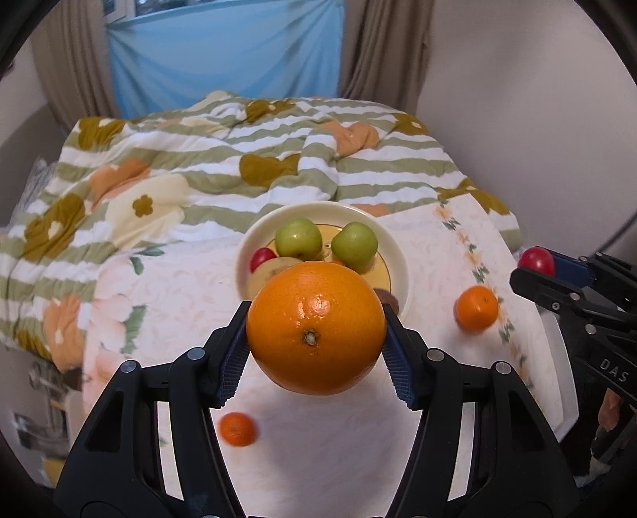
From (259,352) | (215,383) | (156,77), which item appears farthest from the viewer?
(156,77)

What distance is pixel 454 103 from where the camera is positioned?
0.871 meters

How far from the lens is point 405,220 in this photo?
1.242ft

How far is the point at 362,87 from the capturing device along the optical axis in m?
1.151

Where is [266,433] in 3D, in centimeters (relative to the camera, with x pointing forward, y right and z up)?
(18.2, -5.0, -18.4)

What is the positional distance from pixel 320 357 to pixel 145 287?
292 mm

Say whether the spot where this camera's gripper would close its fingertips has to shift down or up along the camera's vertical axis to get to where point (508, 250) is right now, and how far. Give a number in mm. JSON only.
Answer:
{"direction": "up", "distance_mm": 23}

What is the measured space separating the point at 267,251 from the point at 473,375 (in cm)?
23.8

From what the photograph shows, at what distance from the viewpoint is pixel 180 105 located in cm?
109.4

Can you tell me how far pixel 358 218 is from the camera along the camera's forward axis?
31.7cm

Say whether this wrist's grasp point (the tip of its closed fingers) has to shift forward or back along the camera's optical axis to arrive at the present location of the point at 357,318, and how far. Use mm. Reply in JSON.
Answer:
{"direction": "back", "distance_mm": 47}

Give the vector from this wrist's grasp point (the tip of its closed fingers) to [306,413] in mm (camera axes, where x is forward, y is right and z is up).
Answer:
(68, -10, -131)

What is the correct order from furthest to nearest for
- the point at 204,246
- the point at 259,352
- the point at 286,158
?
the point at 286,158 > the point at 204,246 > the point at 259,352

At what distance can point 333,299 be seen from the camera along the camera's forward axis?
0.084 metres

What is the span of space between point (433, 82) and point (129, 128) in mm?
1387

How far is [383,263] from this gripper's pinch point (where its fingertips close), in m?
0.190

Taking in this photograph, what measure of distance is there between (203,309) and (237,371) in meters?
0.205

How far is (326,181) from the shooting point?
617mm

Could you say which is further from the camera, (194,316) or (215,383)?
(194,316)

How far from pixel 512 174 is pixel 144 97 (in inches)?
72.59

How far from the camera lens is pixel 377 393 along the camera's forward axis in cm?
21.3

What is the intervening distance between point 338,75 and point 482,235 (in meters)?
1.246

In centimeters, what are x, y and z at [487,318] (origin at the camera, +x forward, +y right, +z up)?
(23.0, 20.2, -8.9)

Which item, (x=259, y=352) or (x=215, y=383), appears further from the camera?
(x=259, y=352)

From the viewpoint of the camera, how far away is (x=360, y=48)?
0.964 metres

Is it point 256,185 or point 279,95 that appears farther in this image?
point 279,95

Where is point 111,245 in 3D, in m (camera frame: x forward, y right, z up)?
(0.496, -0.563, -0.005)
